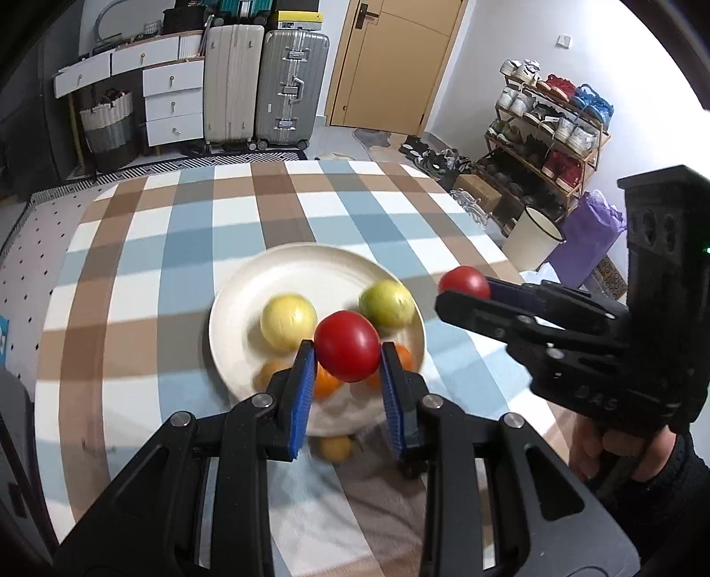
the red tomato @ (346, 343) real width ... 3.2 cm
nearer of the plate and the red tomato @ (346, 343) ... the red tomato
straight-line distance the plate @ (331, 277) to the red tomato @ (346, 343) ... 19.1 cm
